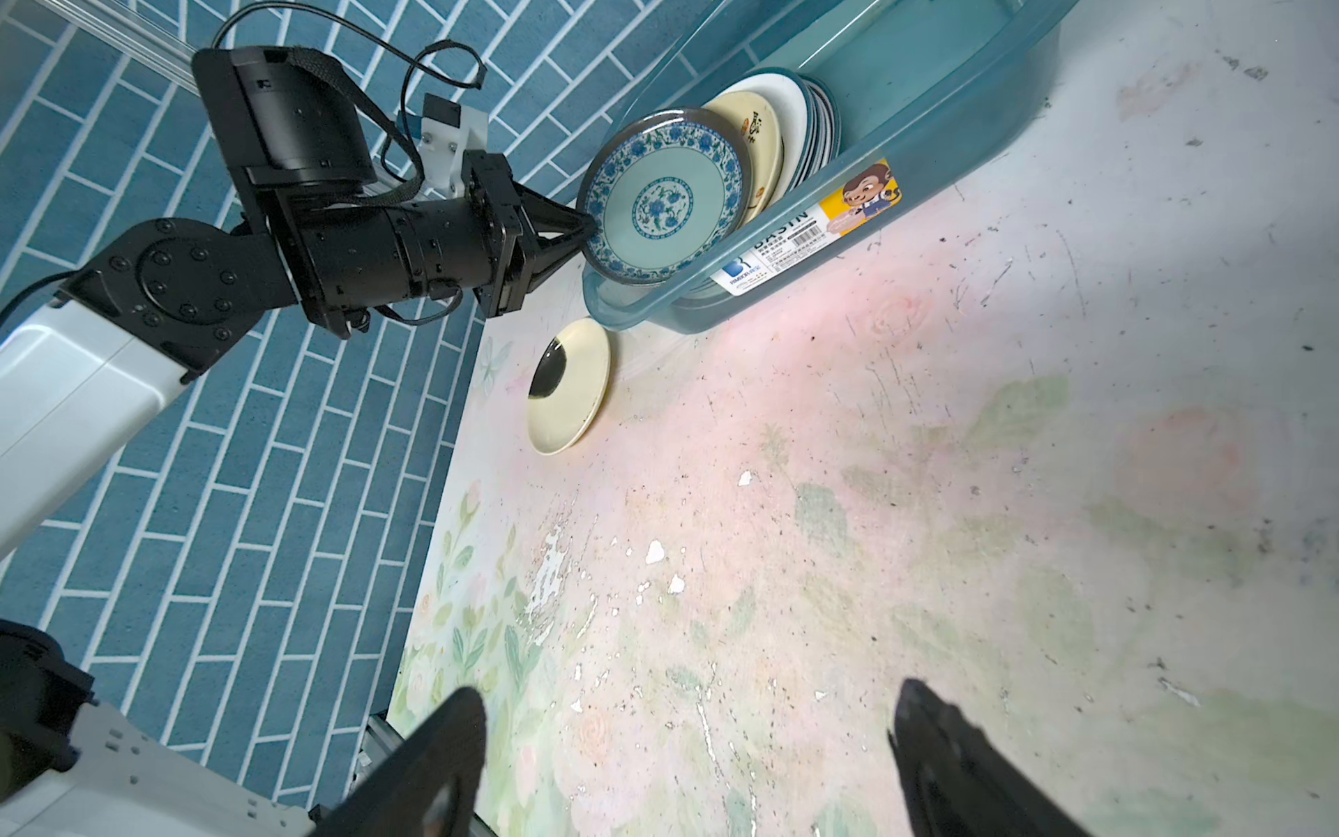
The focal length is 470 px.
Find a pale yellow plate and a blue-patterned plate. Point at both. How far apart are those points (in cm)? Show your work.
Pale yellow plate: at (741, 106), depth ≈ 38.5 cm
Blue-patterned plate: at (667, 184), depth ≈ 37.6 cm
Difference across the image ≈ 8.9 cm
Depth difference = 38.5 − 37.6 = 0.9 cm
Straight-line distance = √(difference across the image² + depth difference²) = √(8.9² + 0.9²) = 8.9 cm
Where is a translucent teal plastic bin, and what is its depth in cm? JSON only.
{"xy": [927, 50], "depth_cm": 34.2}
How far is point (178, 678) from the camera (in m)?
0.554
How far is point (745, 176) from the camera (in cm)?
35.8
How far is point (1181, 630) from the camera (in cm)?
18.5
